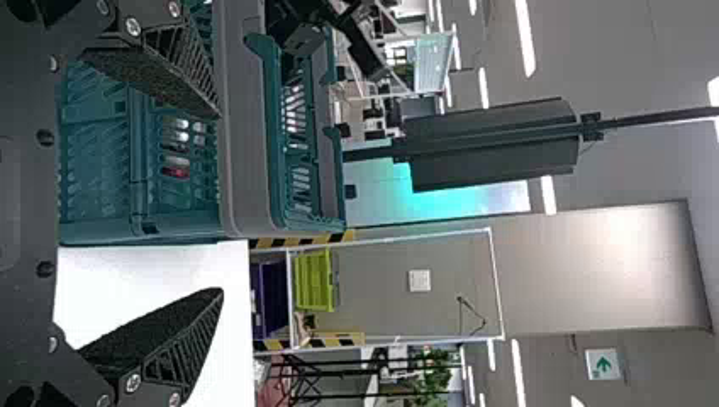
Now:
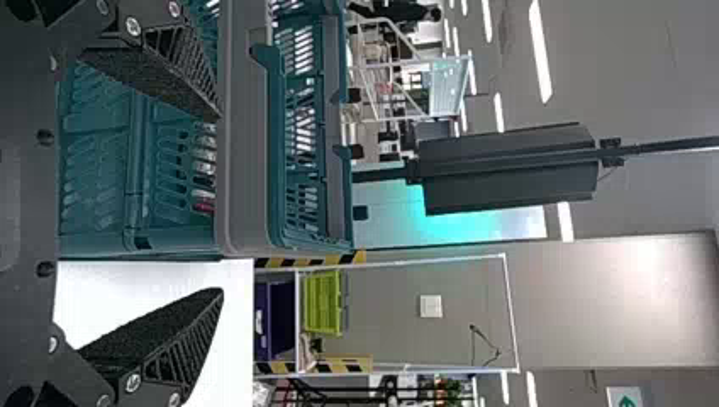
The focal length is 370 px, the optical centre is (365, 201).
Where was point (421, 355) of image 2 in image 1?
[411, 327]
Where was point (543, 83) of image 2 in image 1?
[527, 57]
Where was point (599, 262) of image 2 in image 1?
[579, 233]
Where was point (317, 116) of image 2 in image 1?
[307, 98]
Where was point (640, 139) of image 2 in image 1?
[618, 114]
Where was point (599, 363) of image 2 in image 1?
[580, 328]
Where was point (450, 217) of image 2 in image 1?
[436, 194]
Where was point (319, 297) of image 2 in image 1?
[311, 275]
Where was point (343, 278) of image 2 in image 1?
[333, 257]
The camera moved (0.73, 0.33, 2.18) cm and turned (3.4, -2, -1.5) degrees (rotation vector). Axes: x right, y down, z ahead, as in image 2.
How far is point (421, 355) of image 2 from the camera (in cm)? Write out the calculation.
In image 1: (411, 327)
Lens distortion: small
With the camera's turn undone = (411, 327) rotated by (-3.4, 2, 1.5) degrees = (422, 354)
Disparity in x = 422 - 421 = 1 px, too small to triangulate
Estimated depth ~ 214.1 cm
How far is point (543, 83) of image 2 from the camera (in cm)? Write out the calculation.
In image 1: (527, 57)
Lens distortion: small
With the camera's turn undone = (527, 57) rotated by (-3.4, 2, 1.5) degrees = (543, 84)
Disparity in y = 84 - 83 = 1 px, too small to triangulate
Estimated depth ~ 438.6 cm
